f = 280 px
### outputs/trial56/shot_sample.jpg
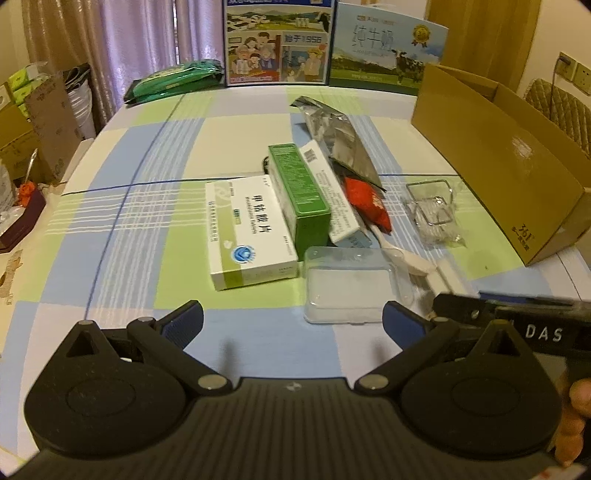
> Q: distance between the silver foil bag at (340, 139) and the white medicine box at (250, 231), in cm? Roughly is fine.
15 centimetres.
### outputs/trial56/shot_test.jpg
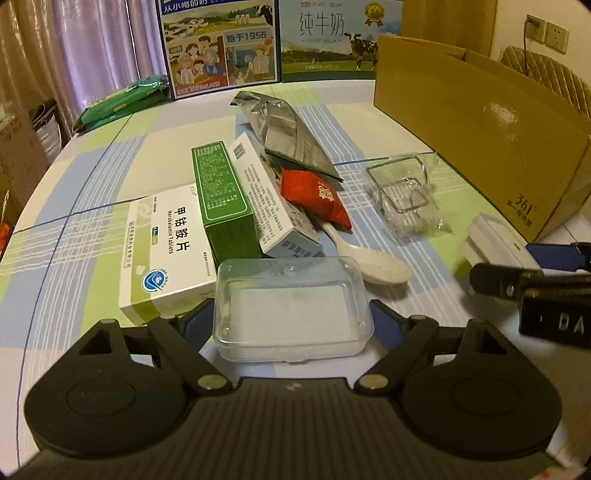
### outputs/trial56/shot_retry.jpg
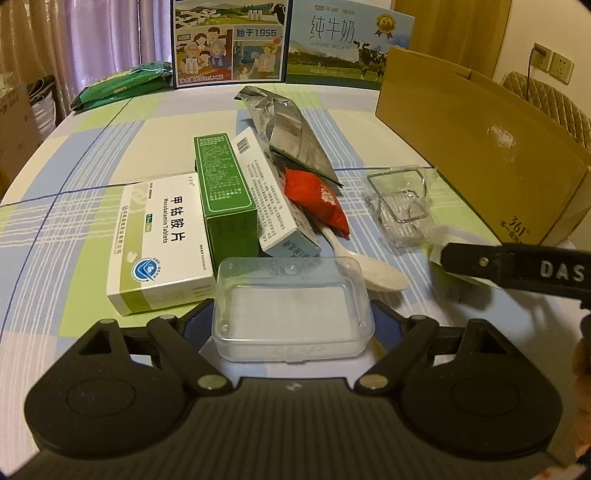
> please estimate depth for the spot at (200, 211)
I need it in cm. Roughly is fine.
20 centimetres.
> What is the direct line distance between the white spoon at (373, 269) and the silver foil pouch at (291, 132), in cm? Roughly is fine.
14 centimetres.
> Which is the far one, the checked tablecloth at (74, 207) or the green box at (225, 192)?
The checked tablecloth.
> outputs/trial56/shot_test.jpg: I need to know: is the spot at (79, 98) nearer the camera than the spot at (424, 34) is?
No.
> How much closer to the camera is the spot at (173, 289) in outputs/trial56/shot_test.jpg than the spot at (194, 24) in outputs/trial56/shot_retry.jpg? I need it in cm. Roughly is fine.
21 centimetres.
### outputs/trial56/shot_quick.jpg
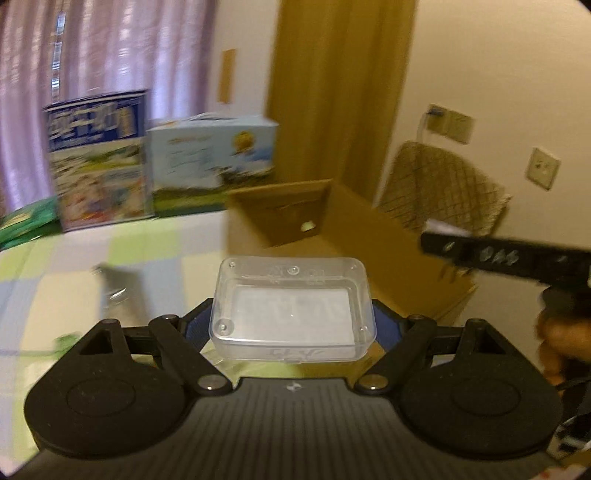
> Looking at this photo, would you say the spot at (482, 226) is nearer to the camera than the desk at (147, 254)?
No.
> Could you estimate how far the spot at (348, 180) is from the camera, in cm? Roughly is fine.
96 centimetres.
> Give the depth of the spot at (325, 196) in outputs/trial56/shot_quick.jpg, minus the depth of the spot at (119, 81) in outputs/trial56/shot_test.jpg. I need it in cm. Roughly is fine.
-52 centimetres.
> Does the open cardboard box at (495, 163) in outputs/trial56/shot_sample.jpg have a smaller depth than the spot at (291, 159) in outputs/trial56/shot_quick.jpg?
Yes.
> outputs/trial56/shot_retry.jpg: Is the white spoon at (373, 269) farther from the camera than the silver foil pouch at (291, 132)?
No.
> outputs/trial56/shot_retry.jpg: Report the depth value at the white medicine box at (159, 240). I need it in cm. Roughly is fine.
17 centimetres.
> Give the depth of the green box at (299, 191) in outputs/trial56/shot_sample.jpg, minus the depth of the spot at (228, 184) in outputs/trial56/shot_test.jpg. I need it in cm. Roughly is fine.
5 centimetres.
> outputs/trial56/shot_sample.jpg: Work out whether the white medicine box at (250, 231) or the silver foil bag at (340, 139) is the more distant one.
The silver foil bag.
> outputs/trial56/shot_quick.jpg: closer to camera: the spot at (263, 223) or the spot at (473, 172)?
The spot at (263, 223).
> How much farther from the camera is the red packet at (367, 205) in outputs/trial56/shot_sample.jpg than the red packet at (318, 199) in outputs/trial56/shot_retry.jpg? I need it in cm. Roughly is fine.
5 centimetres.
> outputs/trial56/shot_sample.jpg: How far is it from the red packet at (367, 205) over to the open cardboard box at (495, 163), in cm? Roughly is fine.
21 centimetres.
